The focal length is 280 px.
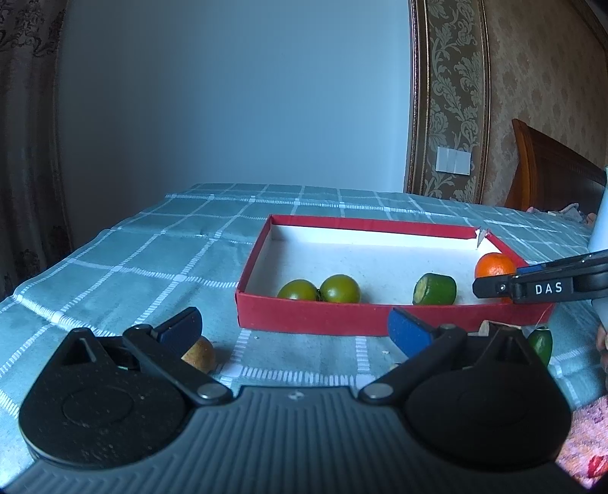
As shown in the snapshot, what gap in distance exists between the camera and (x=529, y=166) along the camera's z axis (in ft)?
2.97

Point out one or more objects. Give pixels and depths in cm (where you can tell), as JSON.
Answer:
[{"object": "held tangerine", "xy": [494, 266], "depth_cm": 21.3}, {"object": "checked tablecloth", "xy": [133, 266], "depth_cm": 29.4}, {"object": "small green fruit", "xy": [542, 342]}, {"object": "pink patterned cloth", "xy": [585, 437]}, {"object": "small brown fruit", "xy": [200, 353], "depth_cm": 16.1}, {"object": "tray", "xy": [312, 315], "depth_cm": 20.1}]

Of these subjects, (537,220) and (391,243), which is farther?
(537,220)

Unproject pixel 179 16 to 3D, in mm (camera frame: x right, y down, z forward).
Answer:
(-381, -738, 648)

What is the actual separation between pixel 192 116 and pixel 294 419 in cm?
91.4

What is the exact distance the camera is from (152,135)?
0.78 meters

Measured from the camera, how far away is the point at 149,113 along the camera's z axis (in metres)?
0.76

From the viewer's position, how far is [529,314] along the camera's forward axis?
7.71 inches

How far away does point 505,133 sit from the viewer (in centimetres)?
96.0

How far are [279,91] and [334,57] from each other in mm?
221

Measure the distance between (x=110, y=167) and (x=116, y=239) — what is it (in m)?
0.60

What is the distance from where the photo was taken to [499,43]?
79.2 cm

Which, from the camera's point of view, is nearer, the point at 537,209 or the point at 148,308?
the point at 148,308

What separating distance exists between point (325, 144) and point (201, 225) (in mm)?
597

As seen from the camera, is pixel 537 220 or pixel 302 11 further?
pixel 302 11

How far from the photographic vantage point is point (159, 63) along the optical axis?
700mm

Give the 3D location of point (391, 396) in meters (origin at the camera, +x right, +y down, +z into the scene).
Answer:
(0.023, 0.037, 0.058)

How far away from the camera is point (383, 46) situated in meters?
0.78
